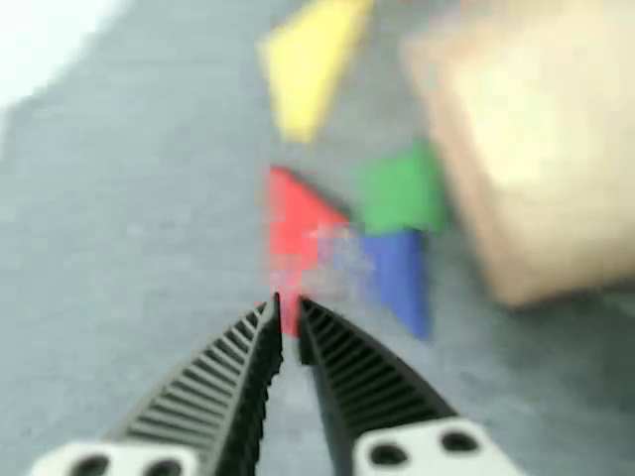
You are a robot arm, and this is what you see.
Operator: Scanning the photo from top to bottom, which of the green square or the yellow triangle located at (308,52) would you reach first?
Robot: the yellow triangle
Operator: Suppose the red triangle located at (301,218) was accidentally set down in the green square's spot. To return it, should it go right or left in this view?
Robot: left
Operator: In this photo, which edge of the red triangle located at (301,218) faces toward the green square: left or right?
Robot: right
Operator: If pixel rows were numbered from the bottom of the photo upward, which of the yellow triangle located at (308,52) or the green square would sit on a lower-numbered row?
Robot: the green square
